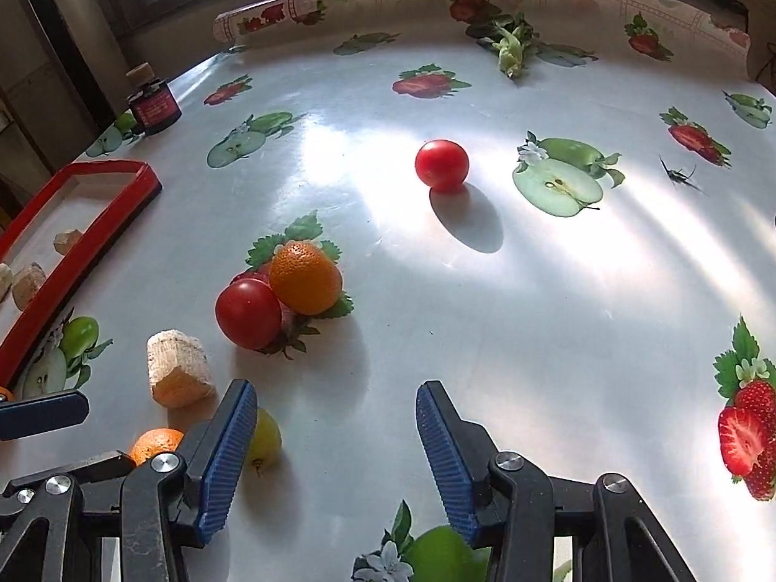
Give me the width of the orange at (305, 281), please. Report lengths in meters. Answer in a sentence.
It's about 0.035 metres across.

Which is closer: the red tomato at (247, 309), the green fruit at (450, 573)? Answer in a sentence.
The green fruit is in front.

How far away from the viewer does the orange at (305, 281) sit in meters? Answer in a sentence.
Its depth is about 0.169 metres.

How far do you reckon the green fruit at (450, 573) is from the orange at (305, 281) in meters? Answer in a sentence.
I'd say 0.134 metres.

